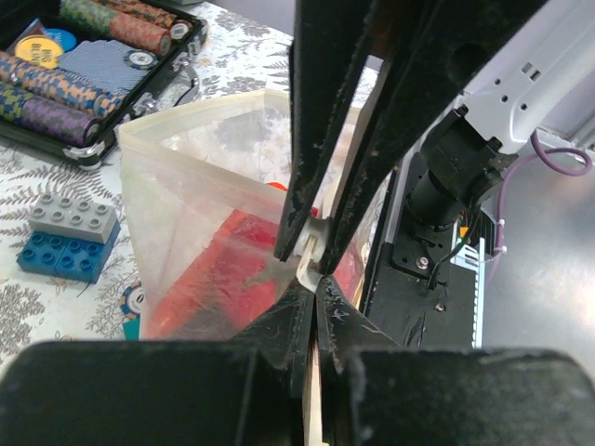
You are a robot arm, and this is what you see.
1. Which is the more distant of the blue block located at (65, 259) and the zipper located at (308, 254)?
the blue block
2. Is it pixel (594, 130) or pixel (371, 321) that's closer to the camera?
pixel (371, 321)
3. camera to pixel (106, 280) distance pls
38.2 cm
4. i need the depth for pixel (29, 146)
43.3 cm
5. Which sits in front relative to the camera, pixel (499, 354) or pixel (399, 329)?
pixel (499, 354)
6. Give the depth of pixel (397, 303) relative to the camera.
42.4 cm
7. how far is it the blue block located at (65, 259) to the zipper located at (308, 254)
31.9 cm
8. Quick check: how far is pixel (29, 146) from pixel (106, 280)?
17.6 cm
